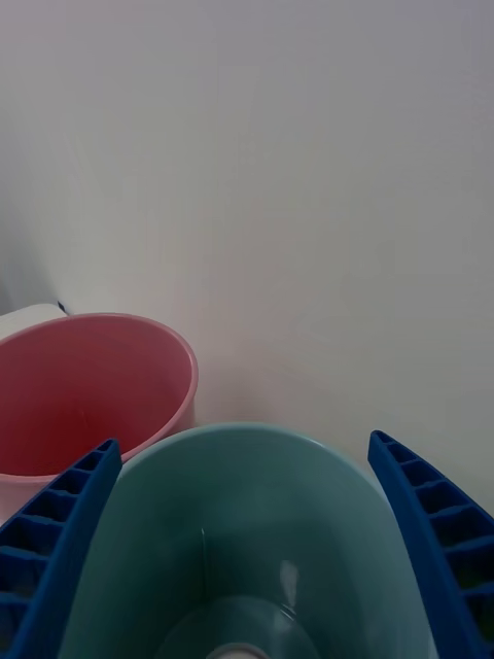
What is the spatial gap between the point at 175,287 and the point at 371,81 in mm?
295

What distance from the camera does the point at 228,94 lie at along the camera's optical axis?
30.4 cm

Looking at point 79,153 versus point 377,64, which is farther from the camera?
point 79,153

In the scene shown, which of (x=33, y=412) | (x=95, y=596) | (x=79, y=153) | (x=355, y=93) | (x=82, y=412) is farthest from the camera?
(x=79, y=153)

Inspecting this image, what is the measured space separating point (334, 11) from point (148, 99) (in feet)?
0.66

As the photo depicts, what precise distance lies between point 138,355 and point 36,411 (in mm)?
99

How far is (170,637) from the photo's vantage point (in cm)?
28.9

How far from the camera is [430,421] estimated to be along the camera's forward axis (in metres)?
0.29

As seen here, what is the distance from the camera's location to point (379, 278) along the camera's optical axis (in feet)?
0.91

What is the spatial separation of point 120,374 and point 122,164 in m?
0.24

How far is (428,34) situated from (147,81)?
0.832 ft

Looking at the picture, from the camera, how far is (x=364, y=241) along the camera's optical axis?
0.27 m

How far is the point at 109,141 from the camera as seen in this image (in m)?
0.45

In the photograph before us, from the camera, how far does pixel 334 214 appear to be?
0.923 ft

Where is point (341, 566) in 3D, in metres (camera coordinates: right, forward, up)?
(0.061, 0.248, -0.145)

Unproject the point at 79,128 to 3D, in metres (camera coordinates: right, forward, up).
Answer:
(-0.196, 0.481, 0.246)

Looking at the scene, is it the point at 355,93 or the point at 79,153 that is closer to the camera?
the point at 355,93

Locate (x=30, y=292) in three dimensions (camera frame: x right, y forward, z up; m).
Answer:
(-0.472, 0.893, 0.088)

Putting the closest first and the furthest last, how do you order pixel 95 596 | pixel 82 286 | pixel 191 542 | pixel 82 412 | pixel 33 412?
pixel 95 596 < pixel 191 542 < pixel 33 412 < pixel 82 412 < pixel 82 286

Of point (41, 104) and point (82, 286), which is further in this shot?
point (82, 286)

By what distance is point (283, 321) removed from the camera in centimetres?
36.2

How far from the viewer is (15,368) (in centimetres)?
31.9

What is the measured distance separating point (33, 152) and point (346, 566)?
0.67 m
